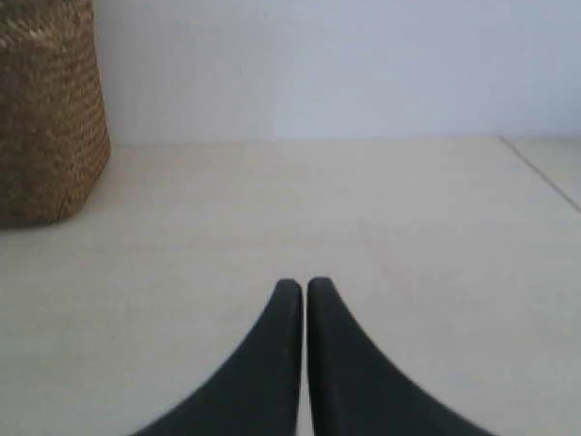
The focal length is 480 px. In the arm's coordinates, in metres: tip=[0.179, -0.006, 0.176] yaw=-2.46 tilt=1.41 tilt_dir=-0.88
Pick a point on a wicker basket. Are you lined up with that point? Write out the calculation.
Wicker basket: at (49, 101)
Spot straight below the gripper: below the image
Gap right in the image ≈ -0.244 m
Gap up in the image ≈ 0.349 m
Image right, in the arm's axes = (cos(yaw), sin(yaw)) = (cos(-2.46), sin(-2.46)) = (-0.777, -0.630)
Image up, in the arm's axes = (-sin(yaw), cos(yaw)) = (0.630, -0.777)
Move = gap right × image right + gap up × image up = -0.244 × (-0.777, -0.630) + 0.349 × (0.630, -0.777) = (0.409, -0.117) m
Goal = tip + move = (0.179, -0.006) + (0.409, -0.117) = (0.588, -0.123) m
Length of the move = √(0.409² + (-0.117)²) = 0.425 m
Lined up (within 0.02 m)? 0.425 ≥ 0.02, so no
